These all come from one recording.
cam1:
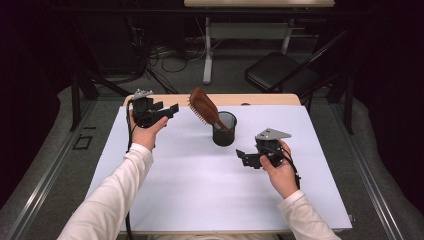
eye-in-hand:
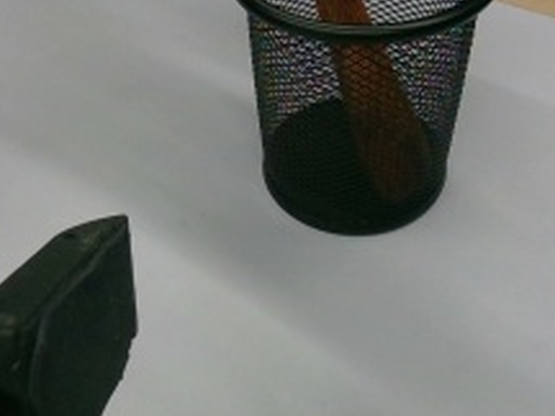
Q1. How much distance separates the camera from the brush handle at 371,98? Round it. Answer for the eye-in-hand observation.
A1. Roughly 0.18 m.

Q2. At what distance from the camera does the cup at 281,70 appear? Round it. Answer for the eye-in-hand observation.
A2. Roughly 0.19 m.

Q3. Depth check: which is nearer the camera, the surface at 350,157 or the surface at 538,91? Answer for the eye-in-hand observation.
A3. The surface at 350,157.

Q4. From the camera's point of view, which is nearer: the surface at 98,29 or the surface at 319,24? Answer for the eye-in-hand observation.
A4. The surface at 319,24.

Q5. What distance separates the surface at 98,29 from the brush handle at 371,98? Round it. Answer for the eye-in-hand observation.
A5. Roughly 0.22 m.

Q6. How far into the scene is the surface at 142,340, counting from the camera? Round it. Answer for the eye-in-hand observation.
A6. Roughly 0.21 m.

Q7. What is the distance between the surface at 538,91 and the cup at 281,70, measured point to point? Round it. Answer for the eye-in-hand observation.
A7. Roughly 0.17 m.

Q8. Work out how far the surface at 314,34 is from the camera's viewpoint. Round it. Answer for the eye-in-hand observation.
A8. Roughly 0.17 m.

